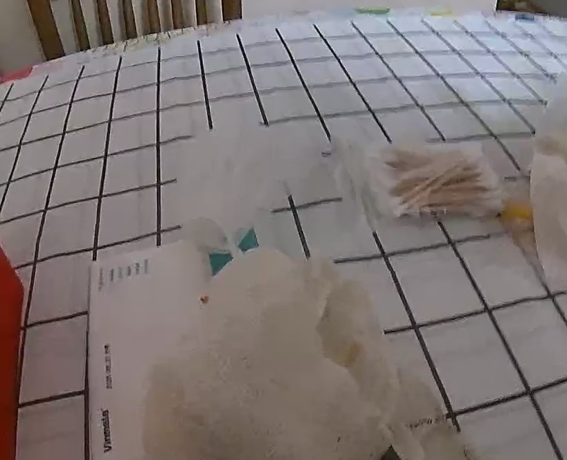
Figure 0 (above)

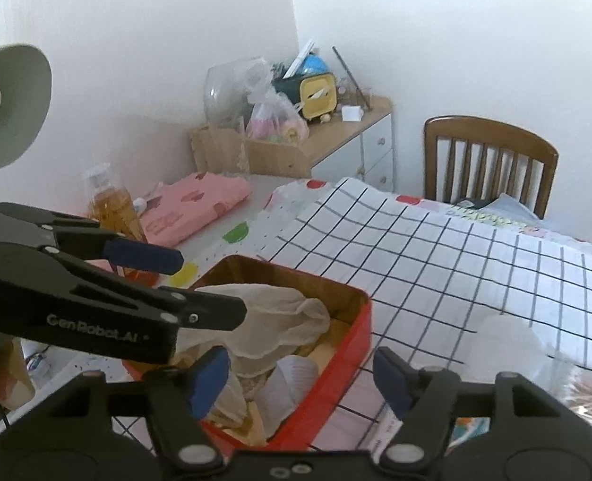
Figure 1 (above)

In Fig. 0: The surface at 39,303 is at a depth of 25.5 centimeters.
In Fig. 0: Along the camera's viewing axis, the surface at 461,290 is 24.3 centimeters out.
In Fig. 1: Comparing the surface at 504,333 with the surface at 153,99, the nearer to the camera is the surface at 504,333.
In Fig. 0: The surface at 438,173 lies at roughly 28.0 centimeters from the camera.
